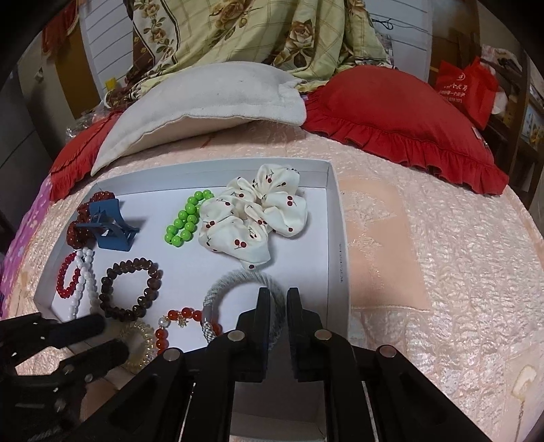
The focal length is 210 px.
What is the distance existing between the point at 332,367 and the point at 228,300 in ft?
0.32

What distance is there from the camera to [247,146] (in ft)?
0.88

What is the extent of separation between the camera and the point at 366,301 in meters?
0.13

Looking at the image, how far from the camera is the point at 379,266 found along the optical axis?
0.15 metres

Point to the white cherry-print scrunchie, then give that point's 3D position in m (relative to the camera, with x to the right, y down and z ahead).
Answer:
(255,217), at (-0.014, -0.017, 0.152)

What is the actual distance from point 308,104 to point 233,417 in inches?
16.90

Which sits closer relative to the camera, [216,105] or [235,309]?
[235,309]

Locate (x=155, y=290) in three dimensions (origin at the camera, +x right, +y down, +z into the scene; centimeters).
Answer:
(-9.8, 4.1, 15.0)

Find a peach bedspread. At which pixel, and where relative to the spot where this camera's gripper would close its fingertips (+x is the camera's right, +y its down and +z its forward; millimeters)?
[424,255], offset (130, -24, 19)

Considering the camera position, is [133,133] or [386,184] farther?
[133,133]

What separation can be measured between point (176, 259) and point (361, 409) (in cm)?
17.1

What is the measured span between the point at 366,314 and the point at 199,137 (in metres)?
0.35

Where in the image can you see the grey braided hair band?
(239, 280)

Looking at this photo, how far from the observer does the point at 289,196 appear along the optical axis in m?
0.16

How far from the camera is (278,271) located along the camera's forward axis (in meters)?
0.15

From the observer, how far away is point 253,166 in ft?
0.64

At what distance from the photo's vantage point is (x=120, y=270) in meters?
0.16

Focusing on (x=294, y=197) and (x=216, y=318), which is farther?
(x=294, y=197)

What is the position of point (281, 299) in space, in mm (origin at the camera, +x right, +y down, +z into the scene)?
(5, 38, 133)

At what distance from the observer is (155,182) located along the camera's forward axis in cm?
22.3
